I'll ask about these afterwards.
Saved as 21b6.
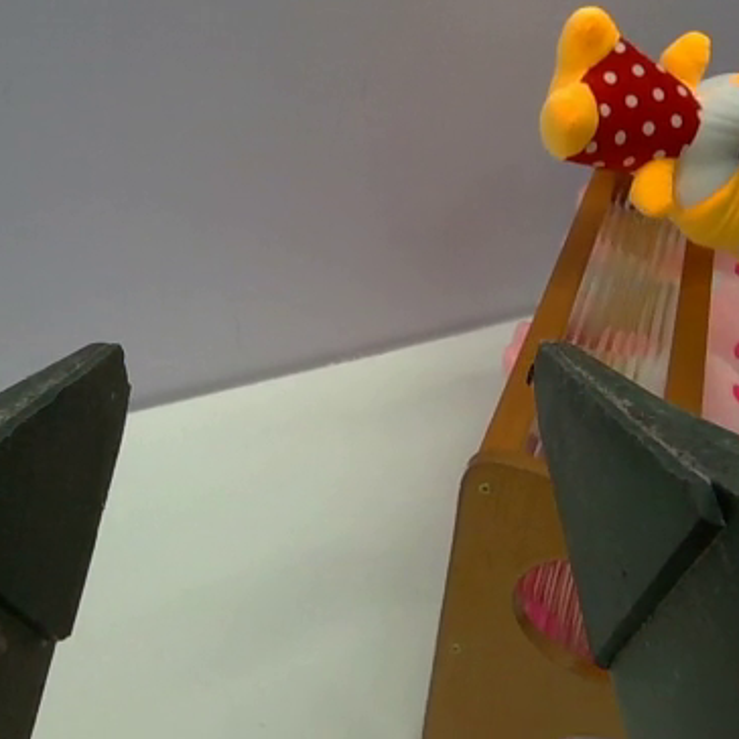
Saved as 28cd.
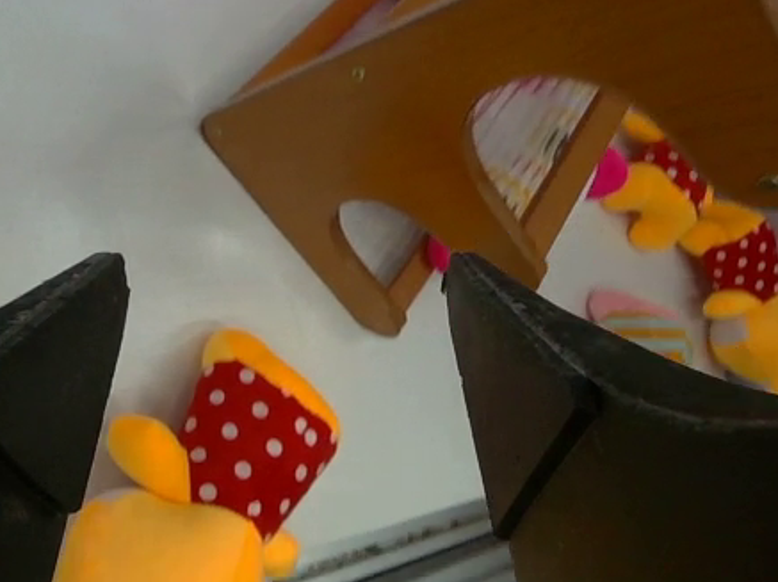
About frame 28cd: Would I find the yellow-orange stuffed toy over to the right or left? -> left
